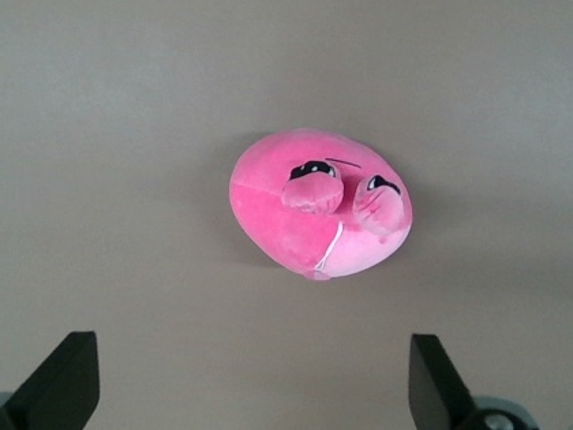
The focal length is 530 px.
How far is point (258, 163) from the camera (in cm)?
53.1
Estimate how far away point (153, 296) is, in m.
0.64
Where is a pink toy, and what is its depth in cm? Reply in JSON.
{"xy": [317, 199], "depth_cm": 43.1}
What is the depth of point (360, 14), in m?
0.62
